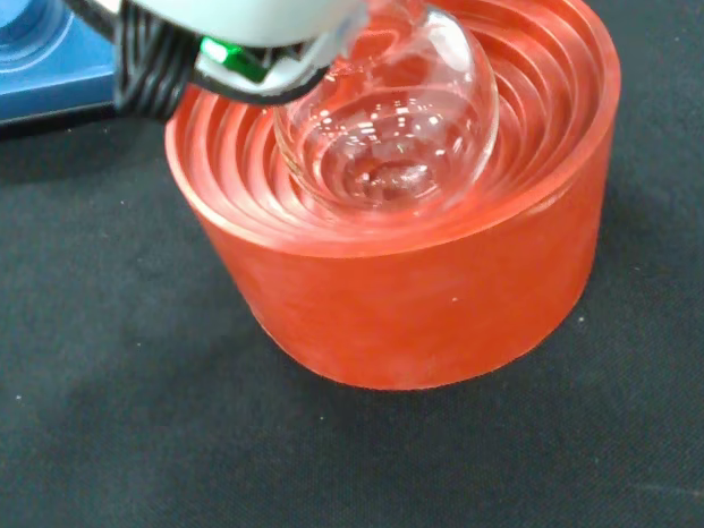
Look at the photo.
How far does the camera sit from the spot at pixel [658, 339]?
15 centimetres

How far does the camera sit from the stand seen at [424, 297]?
13 centimetres

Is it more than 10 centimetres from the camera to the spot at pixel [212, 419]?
Yep

